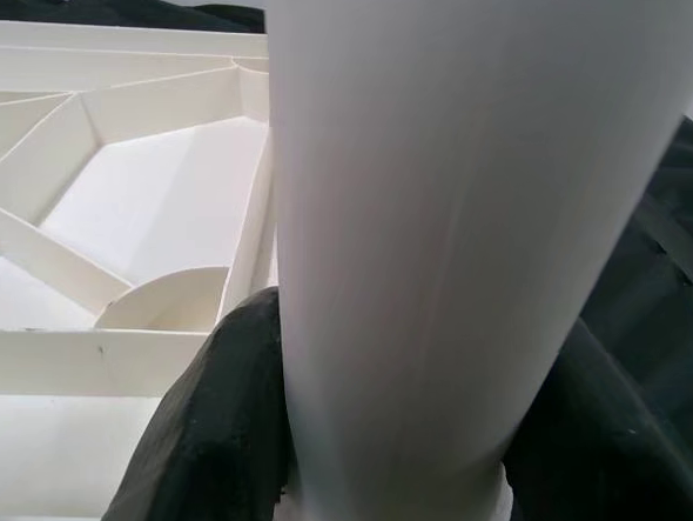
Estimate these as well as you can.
For this image, determine the depth of the point at (110, 4).
1. 0.107 m
2. 0.205 m
3. 0.394 m
Answer:
3. 0.394 m
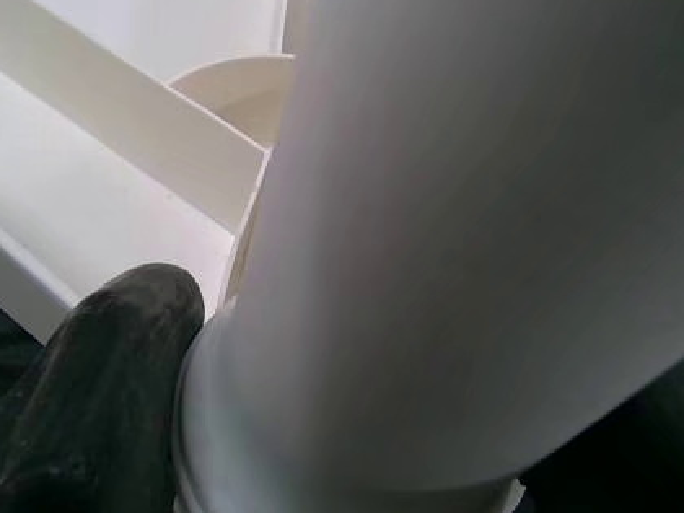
For this image, determine the depth of the point at (139, 196).
1. 0.184 m
2. 0.274 m
Answer:
1. 0.184 m
